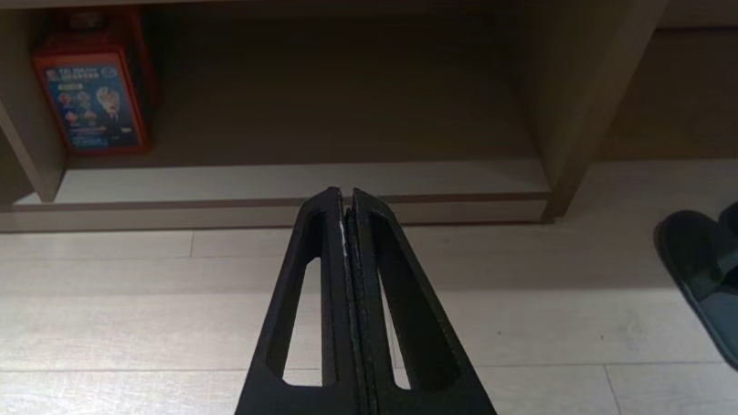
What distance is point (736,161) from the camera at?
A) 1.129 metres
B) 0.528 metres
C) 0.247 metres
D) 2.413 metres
A
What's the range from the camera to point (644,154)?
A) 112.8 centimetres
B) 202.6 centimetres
A
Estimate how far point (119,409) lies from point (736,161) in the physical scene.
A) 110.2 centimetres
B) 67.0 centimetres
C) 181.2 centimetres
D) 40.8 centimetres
A
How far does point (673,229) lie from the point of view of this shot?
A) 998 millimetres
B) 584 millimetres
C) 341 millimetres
A
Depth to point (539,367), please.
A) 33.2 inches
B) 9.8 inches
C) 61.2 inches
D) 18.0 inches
A
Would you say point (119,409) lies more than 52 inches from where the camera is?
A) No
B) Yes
A
